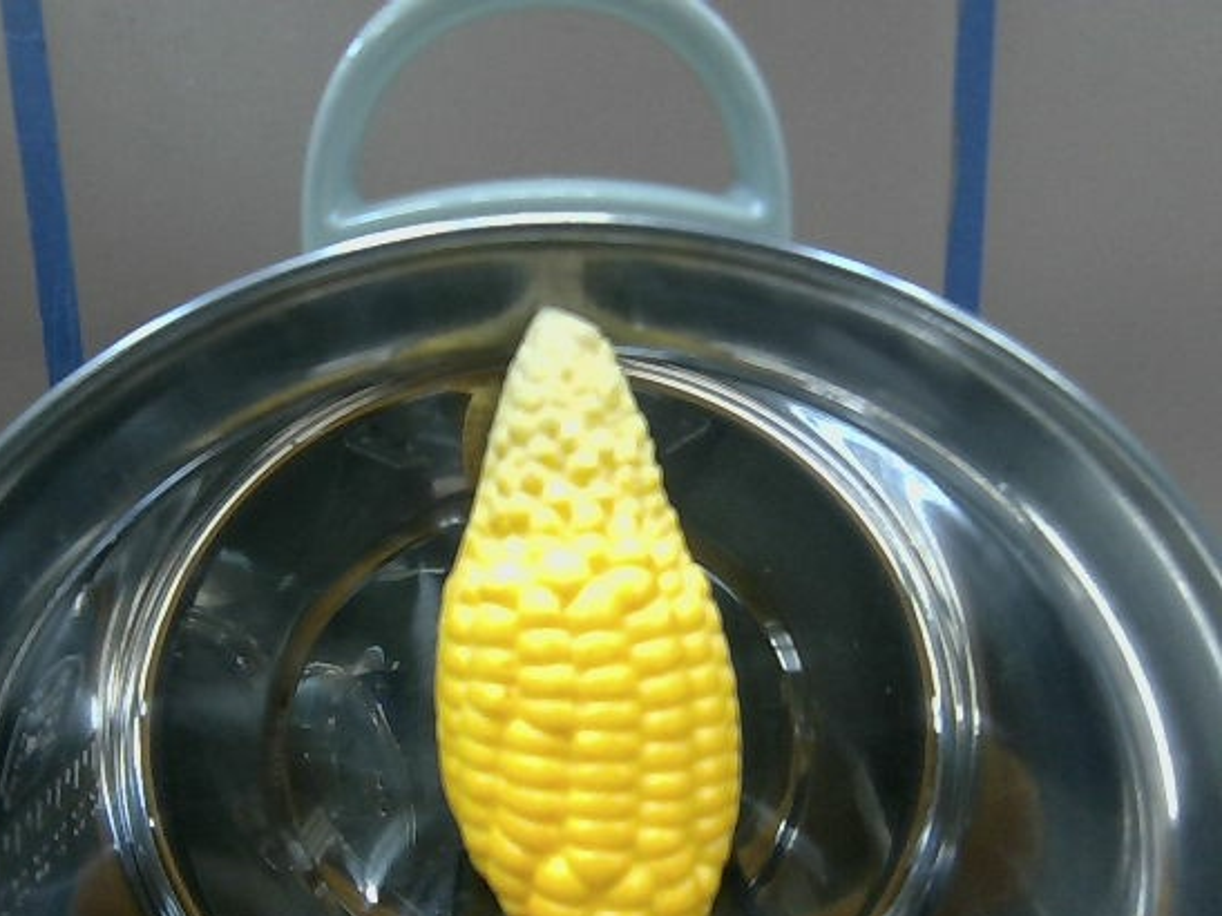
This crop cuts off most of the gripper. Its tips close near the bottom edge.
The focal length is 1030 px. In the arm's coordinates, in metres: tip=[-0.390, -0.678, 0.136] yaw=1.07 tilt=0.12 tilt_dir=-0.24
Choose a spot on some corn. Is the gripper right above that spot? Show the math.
Corn: at (588, 724)
Spot straight below the gripper: (593, 910)
Error right in the picture ≈ -0.004 m
Error up in the picture ≈ 0.042 m
Picture right, in the arm's axes = (cos(yaw), sin(yaw)) = (cos(1.07), sin(1.07)) = (0.480, 0.877)
Picture up, in the arm's axes = (-sin(yaw), cos(yaw)) = (-0.877, 0.480)
Move = error right × picture right + error up × picture up = -0.004 × (0.480, 0.877) + 0.042 × (-0.877, 0.480) = (-0.039, 0.017) m
Goal = tip + move = (-0.390, -0.678) + (-0.039, 0.017) = (-0.429, -0.661) m
Length of the move = √((-0.039)² + 0.017²) = 0.043 m
Lined up (within 0.02 m)? 0.043 ≥ 0.02, so no
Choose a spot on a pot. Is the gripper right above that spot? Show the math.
Pot: at (128, 794)
Spot straight below the gripper: (593, 910)
Error right in the picture ≈ -0.095 m
Error up in the picture ≈ -0.010 m, ignoring height (the point only appears above the landing spot because of the viewpoint)
Picture right, in the arm's axes = (cos(yaw), sin(yaw)) = (cos(1.07), sin(1.07)) = (0.480, 0.877)
Picture up, in the arm's axes = (-sin(yaw), cos(yaw)) = (-0.877, 0.480)
Move = error right × picture right + error up × picture up = -0.095 × (0.480, 0.877) + (-0.010) × (-0.877, 0.480) = (-0.037, -0.088) m
Goal = tip + move = (-0.390, -0.678) + (-0.037, -0.088) = (-0.427, -0.766) m
Length of the move = √((-0.037)² + (-0.088)²) = 0.095 m
Lined up (within 0.02 m)? 0.095 ≥ 0.02, so no
